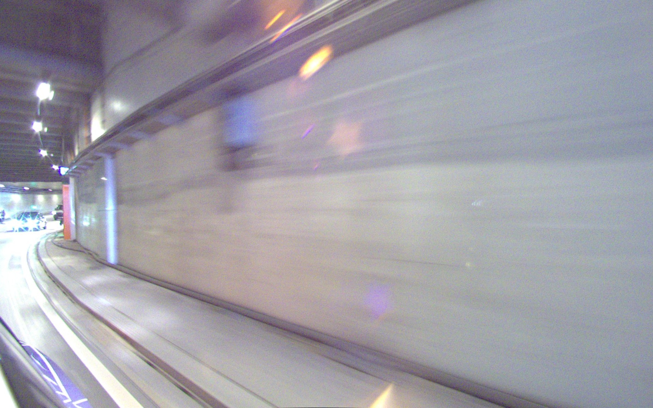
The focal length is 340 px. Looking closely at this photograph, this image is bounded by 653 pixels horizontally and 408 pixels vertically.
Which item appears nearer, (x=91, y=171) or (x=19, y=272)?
(x=19, y=272)

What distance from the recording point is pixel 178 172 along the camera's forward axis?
5.79 meters

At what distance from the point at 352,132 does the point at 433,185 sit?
0.96 metres

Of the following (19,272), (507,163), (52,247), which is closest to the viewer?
(507,163)

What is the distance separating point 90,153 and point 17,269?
3.55m

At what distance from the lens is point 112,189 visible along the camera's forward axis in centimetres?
873

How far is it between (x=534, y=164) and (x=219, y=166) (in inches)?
154

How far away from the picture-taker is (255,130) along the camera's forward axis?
14.1 feet

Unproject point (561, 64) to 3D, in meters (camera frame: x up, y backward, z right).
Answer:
(0.86, -2.17, 1.53)

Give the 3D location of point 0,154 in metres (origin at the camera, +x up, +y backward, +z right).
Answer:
(2.91, -20.78, -19.65)

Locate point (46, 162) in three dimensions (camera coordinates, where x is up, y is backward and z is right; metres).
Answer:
(2.92, -25.25, -20.49)

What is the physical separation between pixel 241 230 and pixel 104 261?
6524 millimetres

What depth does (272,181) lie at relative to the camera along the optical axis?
13.4ft

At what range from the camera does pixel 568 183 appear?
2151 mm

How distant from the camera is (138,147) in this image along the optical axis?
24.1 feet

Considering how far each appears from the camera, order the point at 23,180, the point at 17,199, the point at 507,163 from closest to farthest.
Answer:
1. the point at 507,163
2. the point at 23,180
3. the point at 17,199

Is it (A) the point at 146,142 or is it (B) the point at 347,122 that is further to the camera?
(A) the point at 146,142

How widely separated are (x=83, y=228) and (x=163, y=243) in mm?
8699

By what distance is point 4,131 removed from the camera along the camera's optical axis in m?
15.0

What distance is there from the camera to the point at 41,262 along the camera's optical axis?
9995 millimetres

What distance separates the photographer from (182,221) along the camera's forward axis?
579cm

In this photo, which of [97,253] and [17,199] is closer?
[97,253]

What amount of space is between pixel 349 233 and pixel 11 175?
143 ft
